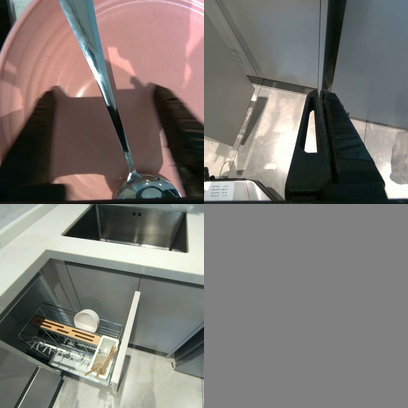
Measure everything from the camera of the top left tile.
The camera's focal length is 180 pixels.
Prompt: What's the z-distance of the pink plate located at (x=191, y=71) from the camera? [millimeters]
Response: 132 mm

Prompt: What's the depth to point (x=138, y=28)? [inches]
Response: 4.9 in

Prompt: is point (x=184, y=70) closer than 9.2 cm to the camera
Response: No

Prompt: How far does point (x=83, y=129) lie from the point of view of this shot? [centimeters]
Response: 13.2 cm

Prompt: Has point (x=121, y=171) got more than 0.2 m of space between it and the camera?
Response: No

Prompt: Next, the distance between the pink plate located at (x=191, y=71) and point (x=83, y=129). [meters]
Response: 0.085 m

